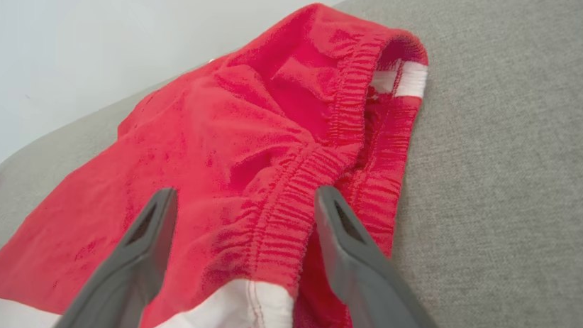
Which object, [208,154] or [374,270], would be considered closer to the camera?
[374,270]

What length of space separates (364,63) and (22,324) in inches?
9.38

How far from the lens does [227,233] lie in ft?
0.394

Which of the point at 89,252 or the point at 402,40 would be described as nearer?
the point at 402,40

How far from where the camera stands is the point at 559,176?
143 mm

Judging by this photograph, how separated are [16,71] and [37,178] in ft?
1.490

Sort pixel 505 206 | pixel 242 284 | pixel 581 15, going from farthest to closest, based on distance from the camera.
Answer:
1. pixel 581 15
2. pixel 505 206
3. pixel 242 284

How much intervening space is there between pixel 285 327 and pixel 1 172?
1.955 ft

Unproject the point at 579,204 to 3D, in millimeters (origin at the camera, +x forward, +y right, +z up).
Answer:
(133, 105, -15)

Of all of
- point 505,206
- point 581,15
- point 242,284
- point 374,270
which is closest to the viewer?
point 374,270

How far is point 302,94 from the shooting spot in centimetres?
19.6

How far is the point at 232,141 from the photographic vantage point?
0.165 m

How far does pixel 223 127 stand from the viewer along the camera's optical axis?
0.175 metres

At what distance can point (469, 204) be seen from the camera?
149 mm

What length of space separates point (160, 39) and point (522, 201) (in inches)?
23.74

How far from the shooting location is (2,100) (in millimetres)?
730

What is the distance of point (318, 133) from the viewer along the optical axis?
0.599 feet

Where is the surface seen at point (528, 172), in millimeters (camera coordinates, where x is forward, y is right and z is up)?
(149, 96, -3)

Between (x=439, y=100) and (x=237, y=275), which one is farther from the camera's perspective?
(x=439, y=100)

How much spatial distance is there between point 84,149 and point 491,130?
38.1cm

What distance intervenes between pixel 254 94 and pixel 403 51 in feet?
0.267

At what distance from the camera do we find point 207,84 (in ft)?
0.695

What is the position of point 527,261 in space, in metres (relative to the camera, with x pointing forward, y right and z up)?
(0.127, 0.083, -0.035)
